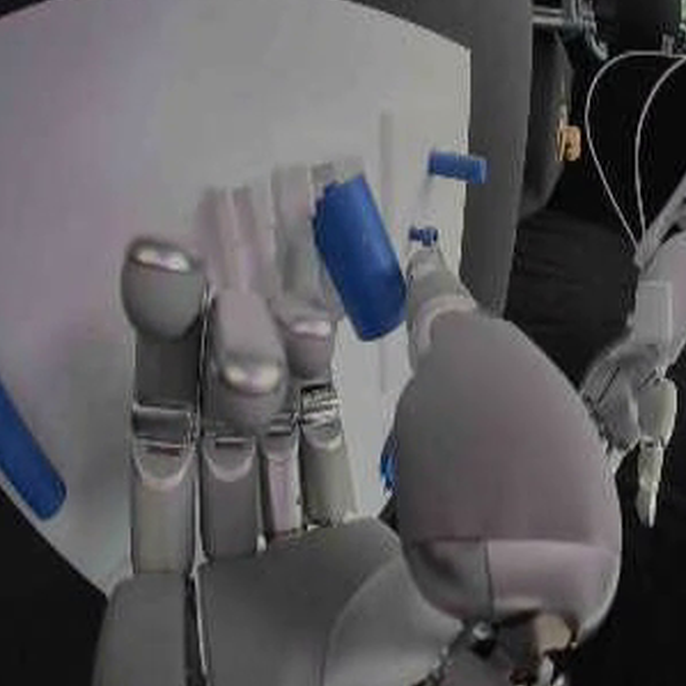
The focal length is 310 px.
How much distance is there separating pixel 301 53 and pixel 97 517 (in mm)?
193

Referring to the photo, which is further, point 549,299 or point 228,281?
point 549,299

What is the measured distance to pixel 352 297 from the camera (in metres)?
0.140

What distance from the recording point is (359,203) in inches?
5.04

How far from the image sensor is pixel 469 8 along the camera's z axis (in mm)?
225

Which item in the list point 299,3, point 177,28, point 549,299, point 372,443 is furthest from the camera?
point 549,299

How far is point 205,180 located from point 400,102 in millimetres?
144

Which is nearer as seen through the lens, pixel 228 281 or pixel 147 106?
pixel 147 106

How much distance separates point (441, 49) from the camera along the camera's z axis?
20.6cm

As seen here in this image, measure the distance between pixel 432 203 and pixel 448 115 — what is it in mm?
69

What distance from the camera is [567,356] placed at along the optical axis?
3.416 feet

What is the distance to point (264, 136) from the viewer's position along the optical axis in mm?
122

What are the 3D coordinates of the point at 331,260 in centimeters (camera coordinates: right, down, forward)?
(-0.5, -3.0, 13.8)

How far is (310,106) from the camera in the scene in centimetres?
13.5

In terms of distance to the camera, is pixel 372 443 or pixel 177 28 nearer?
pixel 177 28

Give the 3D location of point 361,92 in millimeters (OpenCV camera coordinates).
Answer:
(10, -116, 156)

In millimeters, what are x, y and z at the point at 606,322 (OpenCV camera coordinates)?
(1238, -78, 1125)

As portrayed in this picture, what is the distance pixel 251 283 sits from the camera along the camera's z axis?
5.22 inches

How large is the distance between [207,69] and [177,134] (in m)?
0.024

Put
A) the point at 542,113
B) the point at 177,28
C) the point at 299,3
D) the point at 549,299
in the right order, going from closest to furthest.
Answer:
the point at 177,28 < the point at 299,3 < the point at 542,113 < the point at 549,299

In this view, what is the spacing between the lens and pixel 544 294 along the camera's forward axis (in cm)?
135.0

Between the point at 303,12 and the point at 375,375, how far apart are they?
8.10 inches
